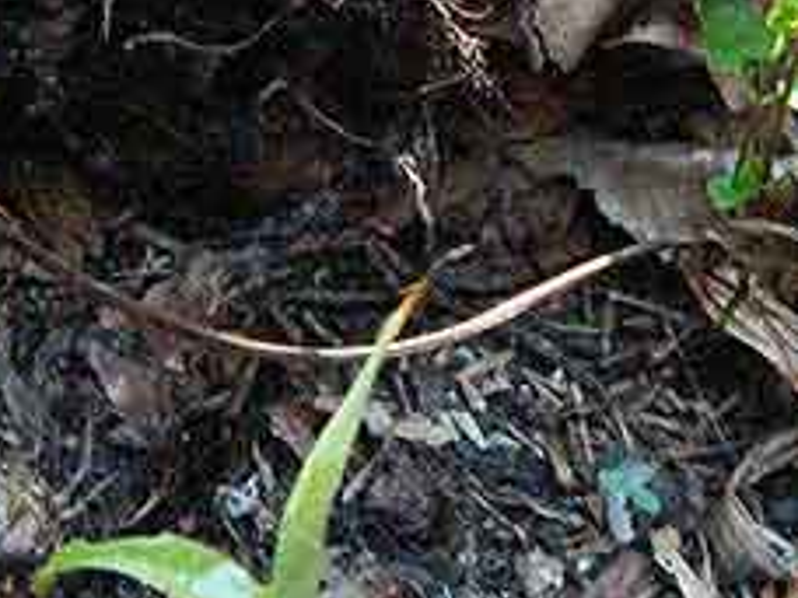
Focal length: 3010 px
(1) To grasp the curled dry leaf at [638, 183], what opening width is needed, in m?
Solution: approx. 0.02 metres
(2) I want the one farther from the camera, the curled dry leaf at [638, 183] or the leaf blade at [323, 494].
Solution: the curled dry leaf
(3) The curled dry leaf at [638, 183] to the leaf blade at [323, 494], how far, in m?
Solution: approx. 0.23 metres
